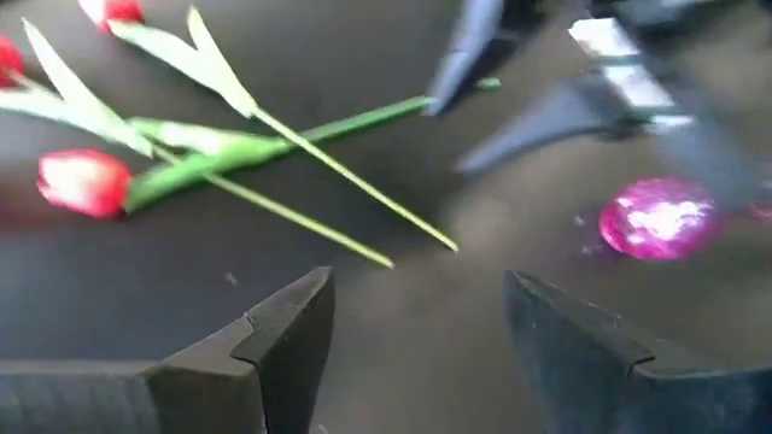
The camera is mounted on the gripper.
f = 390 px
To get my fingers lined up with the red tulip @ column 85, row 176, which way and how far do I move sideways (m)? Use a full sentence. Relative to the jaws, the side-to-side position of the red tulip @ column 85, row 176 is 0.207 m to the left.
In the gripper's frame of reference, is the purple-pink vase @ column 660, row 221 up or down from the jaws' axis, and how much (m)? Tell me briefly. It's 0.039 m down in the gripper's frame.
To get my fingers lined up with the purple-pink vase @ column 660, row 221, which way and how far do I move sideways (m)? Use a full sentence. Relative to the jaws, the side-to-side position of the purple-pink vase @ column 660, row 221 is 0.182 m to the right.
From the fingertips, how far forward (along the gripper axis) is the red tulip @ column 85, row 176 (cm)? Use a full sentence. Counting only the direction the gripper points, the red tulip @ column 85, row 176 is ahead of the jaw tips by 14.7 cm.
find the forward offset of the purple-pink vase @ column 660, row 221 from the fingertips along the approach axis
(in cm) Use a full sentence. For the fingertips to be even with the purple-pink vase @ column 660, row 221, the arm must advance 16.2 cm.
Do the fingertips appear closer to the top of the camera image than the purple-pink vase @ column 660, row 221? No.
